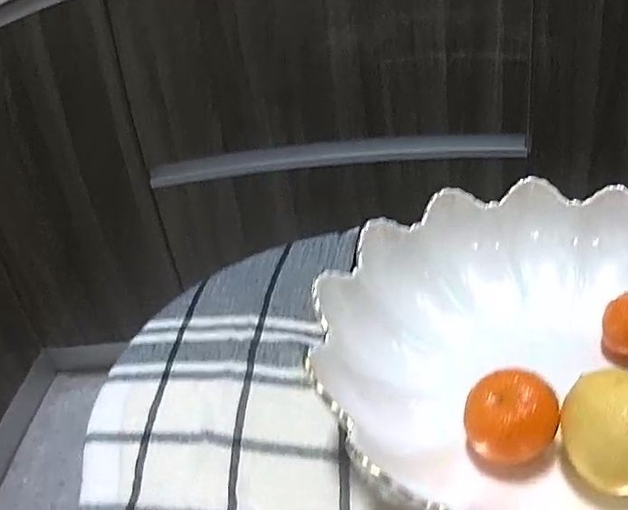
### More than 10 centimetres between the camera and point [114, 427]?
yes

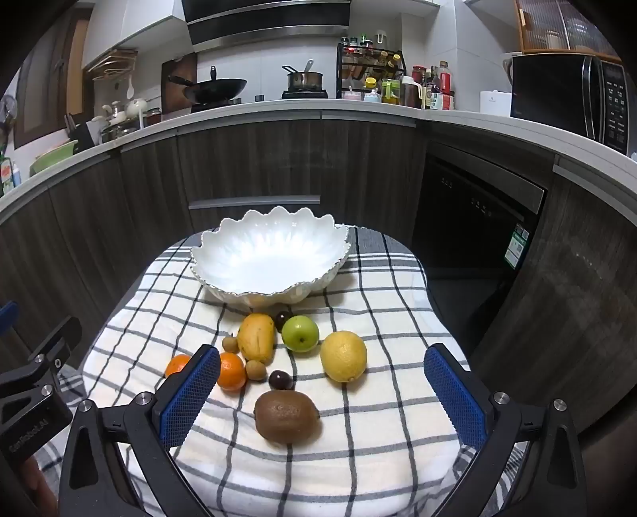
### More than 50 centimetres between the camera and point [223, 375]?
no

